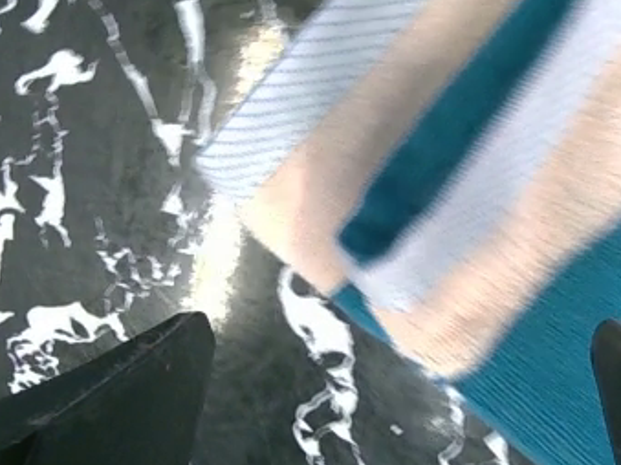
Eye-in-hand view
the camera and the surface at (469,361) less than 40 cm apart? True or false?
True
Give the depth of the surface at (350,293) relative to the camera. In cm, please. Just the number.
20.4
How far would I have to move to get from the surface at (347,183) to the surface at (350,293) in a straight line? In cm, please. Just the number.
3.2
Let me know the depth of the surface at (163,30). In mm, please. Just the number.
205
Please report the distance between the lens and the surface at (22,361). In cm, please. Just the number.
24.2
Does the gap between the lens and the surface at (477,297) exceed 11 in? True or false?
False
